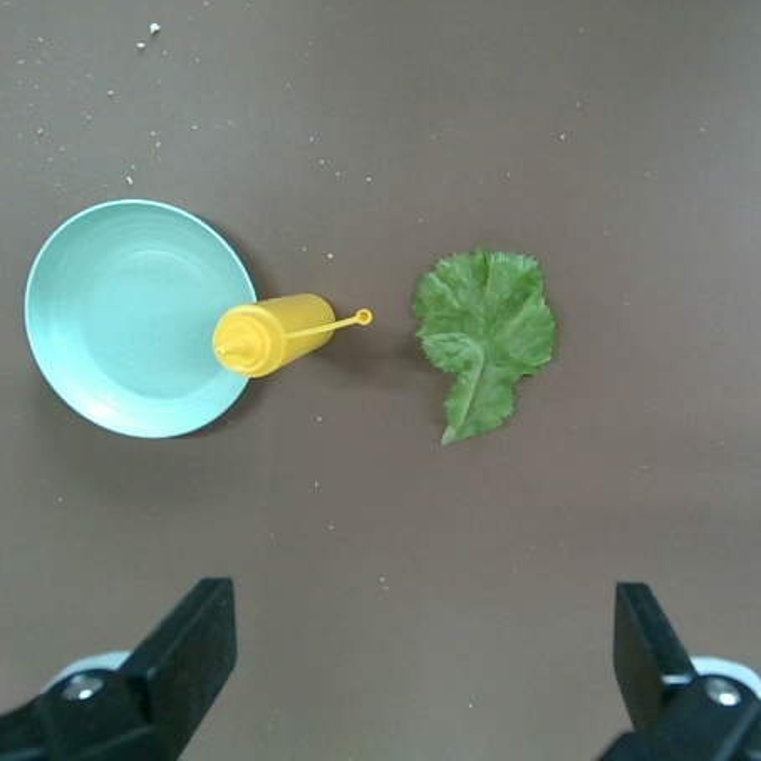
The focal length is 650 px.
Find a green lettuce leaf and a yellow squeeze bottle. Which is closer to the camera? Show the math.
Green lettuce leaf: pixel (486, 332), depth: about 54.8 cm
Yellow squeeze bottle: pixel (258, 337), depth: about 40.6 cm
Comparison: 40.6 < 54.8
Answer: yellow squeeze bottle
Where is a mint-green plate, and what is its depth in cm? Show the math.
Pixel: (131, 284)
Edges: (124, 433), (151, 201)
Apparent span = sqrt((151 - 124)^2 + (433 - 201)^2) = 234 px
Actual span: about 19.7 cm
Depth = focal length * actual span / apparent span = 650 * 19.7 / 234 = 54.7 cm
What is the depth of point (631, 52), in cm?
51.8
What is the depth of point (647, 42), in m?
0.517
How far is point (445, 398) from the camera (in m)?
0.567
